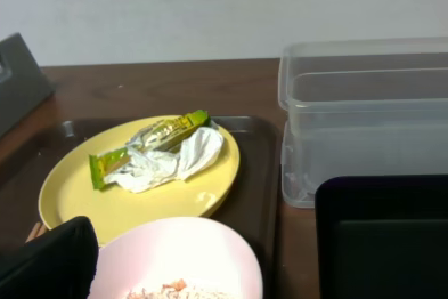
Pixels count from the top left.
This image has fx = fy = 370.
Query: Pushing it away from the image centre, which direction does the yellow plate near x=116, y=209 go: left or right?
Result: left
Query: After mirroring the image left-to-right, is the yellow plate near x=116, y=209 on the right or left side?
Result: right
